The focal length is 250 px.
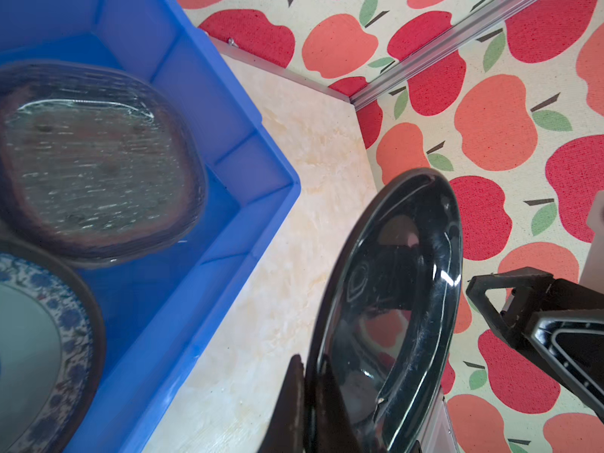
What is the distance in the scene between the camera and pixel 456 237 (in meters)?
0.165

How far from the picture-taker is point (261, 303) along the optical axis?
32.9 centimetres

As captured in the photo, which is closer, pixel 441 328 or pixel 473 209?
pixel 441 328

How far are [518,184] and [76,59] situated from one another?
72.3 cm

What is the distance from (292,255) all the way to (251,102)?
0.211 meters

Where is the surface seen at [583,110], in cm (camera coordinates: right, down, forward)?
(51.6, -19.9, 44.6)

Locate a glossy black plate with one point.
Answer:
(390, 305)

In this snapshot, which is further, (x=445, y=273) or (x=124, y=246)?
(x=124, y=246)

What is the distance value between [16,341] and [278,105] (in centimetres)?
40.1

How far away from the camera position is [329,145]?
1.738 feet

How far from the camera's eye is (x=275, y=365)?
32.5 centimetres

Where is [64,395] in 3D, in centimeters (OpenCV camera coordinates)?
(-15.5, 10.3, 17.2)

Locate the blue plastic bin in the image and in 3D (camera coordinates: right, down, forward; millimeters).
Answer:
(257, 156), at (-46, -69, 267)

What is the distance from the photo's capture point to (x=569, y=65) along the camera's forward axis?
1.475 feet

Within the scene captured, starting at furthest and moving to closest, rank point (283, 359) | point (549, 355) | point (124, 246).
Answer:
point (283, 359)
point (124, 246)
point (549, 355)

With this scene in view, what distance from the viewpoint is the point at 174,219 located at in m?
0.237

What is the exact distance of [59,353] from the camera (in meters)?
0.176

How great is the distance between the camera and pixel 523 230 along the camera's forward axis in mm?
526

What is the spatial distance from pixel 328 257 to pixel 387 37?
43.9 centimetres
